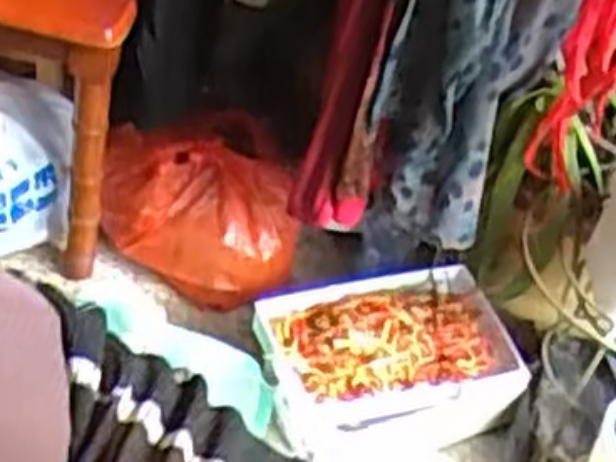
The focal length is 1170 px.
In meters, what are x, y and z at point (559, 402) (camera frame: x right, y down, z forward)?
(0.292, 0.200, 1.401)

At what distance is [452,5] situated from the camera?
1.068 m

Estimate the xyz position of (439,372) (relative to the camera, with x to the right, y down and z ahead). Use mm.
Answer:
(147, 159, 1340)

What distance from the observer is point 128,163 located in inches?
56.65

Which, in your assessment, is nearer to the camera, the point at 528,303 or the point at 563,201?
the point at 563,201

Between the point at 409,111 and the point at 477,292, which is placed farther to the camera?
the point at 477,292

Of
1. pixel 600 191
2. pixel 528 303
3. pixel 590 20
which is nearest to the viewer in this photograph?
pixel 590 20

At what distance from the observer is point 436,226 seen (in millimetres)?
1262

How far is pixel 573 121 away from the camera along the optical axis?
1.281 metres

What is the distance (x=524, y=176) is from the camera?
4.285 feet

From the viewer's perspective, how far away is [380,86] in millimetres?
1117

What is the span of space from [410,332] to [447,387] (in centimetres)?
7.4

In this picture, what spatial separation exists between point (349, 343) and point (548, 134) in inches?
12.53

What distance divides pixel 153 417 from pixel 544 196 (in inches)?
44.21

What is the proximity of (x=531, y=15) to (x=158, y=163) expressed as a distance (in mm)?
477

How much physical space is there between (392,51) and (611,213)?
31.9cm

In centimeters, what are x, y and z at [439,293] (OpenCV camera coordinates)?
(15.5, 7.5, 141.5)

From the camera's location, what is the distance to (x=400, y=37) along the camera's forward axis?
1.126 meters

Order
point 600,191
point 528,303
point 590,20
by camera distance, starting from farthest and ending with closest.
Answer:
point 528,303 > point 600,191 > point 590,20

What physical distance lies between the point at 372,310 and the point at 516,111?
0.910ft

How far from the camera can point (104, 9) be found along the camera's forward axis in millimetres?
1353

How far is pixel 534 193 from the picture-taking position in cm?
130.5

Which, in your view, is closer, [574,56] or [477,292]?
[574,56]
